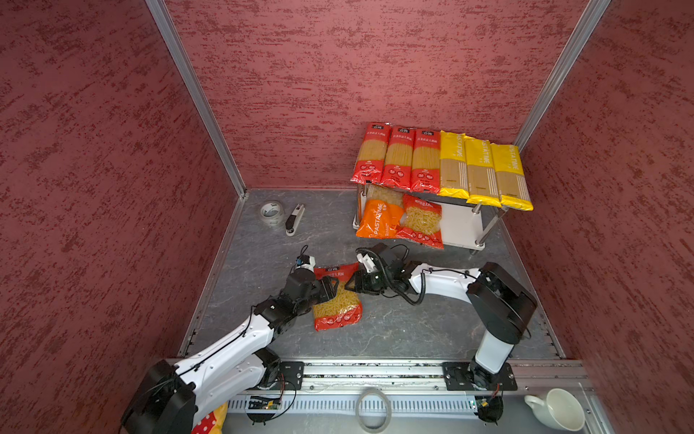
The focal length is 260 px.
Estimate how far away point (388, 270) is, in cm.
71.4
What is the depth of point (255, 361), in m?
0.634
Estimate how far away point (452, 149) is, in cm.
83.9
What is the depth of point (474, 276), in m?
0.523
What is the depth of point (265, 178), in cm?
122.0
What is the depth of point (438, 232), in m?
0.983
